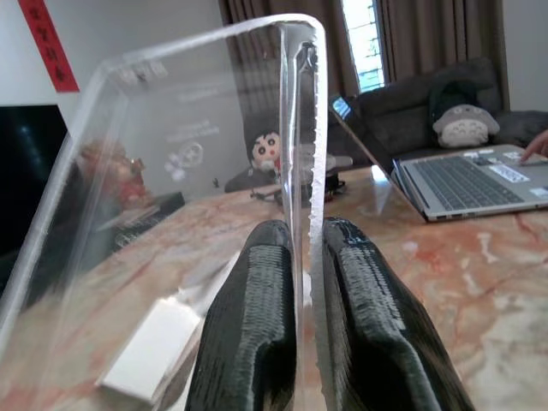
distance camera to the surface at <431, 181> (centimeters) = 65
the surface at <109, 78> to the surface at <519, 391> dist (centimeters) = 32
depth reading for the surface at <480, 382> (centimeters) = 25
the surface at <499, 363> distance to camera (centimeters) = 26
